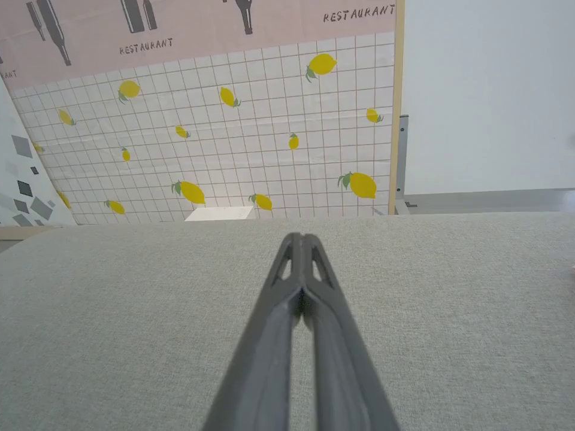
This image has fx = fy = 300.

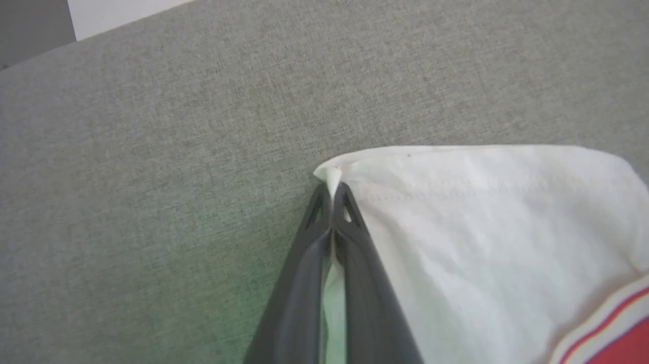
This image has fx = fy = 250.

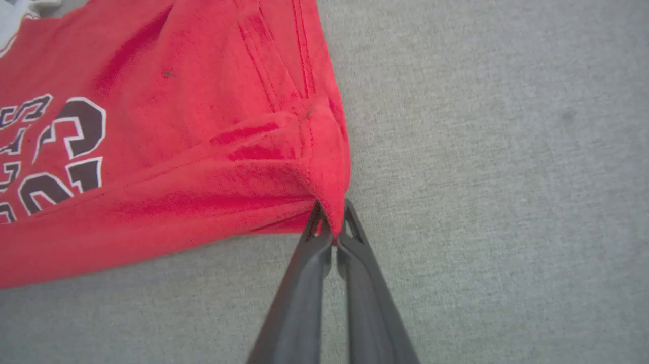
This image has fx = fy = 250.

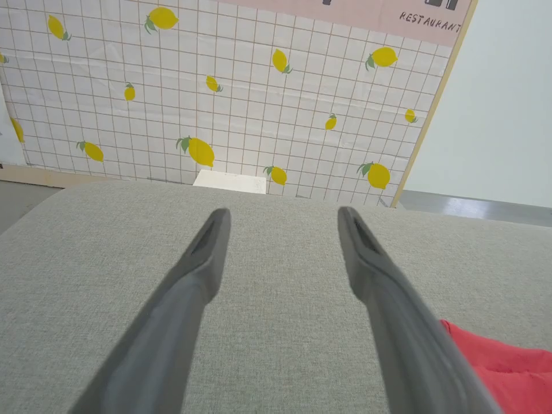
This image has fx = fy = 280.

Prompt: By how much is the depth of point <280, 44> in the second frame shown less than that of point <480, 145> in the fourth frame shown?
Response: 983 mm

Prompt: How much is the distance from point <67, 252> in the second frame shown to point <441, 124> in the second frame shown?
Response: about 161 mm

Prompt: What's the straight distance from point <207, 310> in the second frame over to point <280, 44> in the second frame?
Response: about 110 mm

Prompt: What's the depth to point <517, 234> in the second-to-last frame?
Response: about 129 mm

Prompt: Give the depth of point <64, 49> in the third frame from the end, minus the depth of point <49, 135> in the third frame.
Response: -67 mm

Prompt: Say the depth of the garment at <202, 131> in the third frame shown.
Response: about 152 mm

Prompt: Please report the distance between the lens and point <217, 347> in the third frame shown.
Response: about 145 mm

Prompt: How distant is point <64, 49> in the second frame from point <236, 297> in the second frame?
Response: about 133 mm

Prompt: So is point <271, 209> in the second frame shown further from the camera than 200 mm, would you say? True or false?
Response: false

